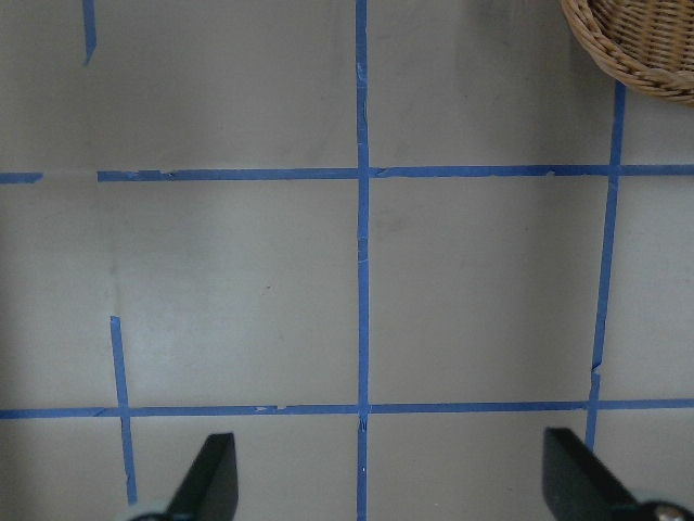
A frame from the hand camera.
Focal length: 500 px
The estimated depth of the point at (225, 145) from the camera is 462 mm.
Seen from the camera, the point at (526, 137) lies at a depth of 463 mm.
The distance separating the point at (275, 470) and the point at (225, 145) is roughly 334 mm.
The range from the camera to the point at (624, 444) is 528 mm.
